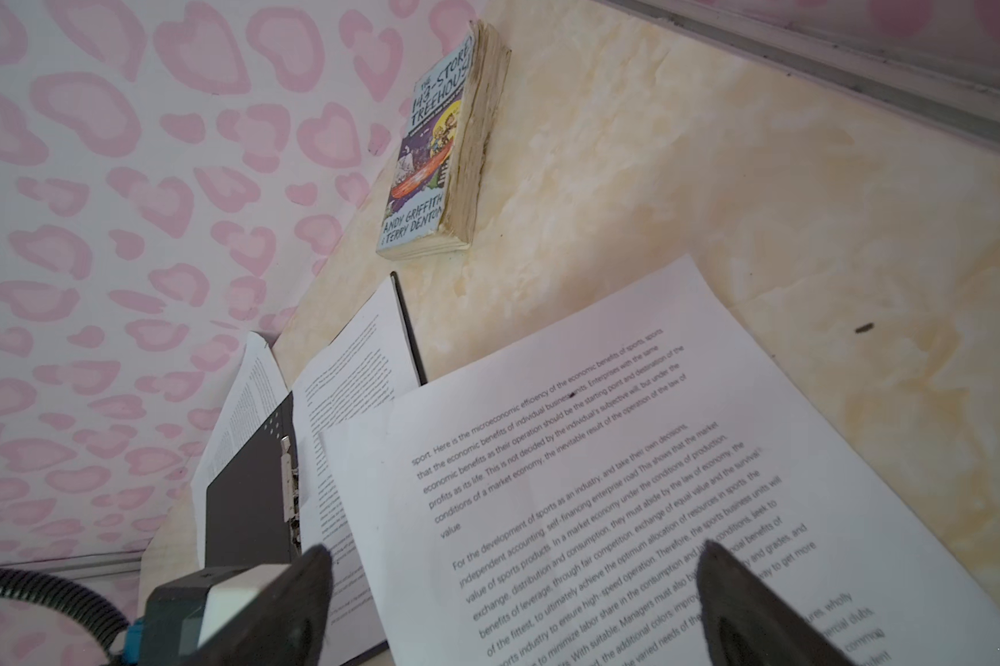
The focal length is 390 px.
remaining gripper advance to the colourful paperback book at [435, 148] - 13.9 inches
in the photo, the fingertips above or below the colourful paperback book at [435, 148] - below
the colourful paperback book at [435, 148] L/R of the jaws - left
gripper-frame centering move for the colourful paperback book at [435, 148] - left 2.7 inches and up 3.1 inches
